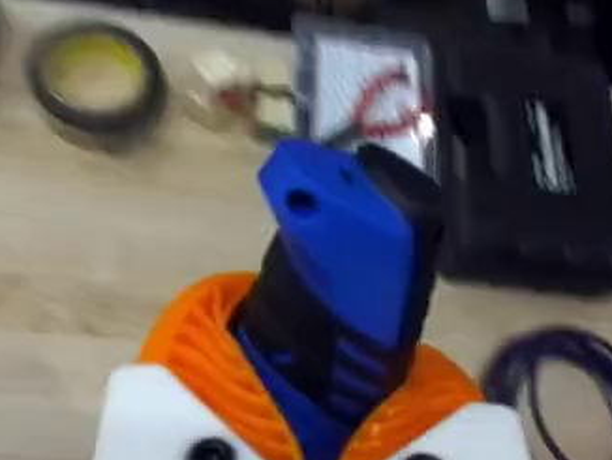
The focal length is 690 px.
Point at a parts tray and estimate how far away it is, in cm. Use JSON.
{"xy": [351, 92], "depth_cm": 61.0}
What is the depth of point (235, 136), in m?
0.612
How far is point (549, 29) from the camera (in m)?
1.983
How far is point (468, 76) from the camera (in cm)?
62.0
